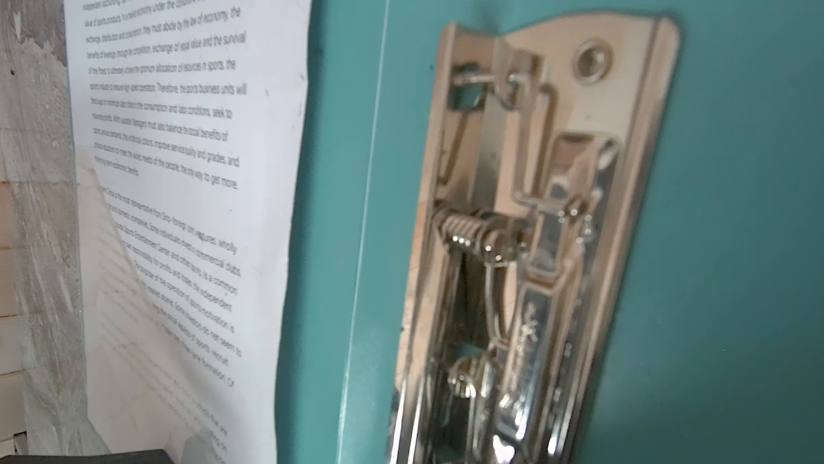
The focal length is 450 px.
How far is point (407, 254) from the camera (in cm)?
9.5
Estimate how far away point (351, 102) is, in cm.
10.1
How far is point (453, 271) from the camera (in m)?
0.080
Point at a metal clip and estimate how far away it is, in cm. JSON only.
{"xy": [537, 157], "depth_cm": 7.1}
